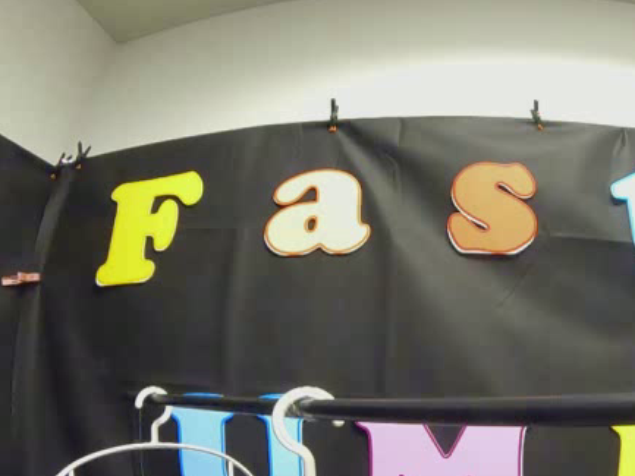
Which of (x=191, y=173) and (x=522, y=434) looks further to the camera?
(x=191, y=173)

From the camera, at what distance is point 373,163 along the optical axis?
3.695 feet

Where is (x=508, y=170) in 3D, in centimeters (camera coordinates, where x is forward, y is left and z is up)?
(105.1, -43.9, 19.9)

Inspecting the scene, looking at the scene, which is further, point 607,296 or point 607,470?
point 607,296

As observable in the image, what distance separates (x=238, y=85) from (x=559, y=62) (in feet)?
3.316

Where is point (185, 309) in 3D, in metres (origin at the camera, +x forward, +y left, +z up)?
(1.037, 0.306, -0.170)

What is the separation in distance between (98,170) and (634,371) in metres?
1.484

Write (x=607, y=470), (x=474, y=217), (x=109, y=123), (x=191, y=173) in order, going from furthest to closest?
(x=109, y=123)
(x=191, y=173)
(x=474, y=217)
(x=607, y=470)

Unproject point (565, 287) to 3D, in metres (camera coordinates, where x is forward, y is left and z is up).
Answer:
(0.887, -0.519, -0.103)

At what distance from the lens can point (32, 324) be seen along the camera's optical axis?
1.045 metres

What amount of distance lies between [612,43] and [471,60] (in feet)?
1.851

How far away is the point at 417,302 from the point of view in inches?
36.93

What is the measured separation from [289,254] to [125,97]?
3.202 feet

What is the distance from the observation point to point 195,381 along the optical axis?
3.140 ft

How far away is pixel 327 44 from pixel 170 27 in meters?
0.694

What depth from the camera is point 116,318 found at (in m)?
1.049

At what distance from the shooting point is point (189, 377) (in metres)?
0.965

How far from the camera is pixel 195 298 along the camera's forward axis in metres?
1.045

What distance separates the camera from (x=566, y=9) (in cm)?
145.0

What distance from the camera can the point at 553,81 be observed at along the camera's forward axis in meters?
1.261

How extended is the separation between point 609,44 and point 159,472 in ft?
6.538

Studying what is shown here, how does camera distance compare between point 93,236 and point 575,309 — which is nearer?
point 575,309

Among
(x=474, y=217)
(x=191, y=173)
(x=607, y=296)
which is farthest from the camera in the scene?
(x=191, y=173)
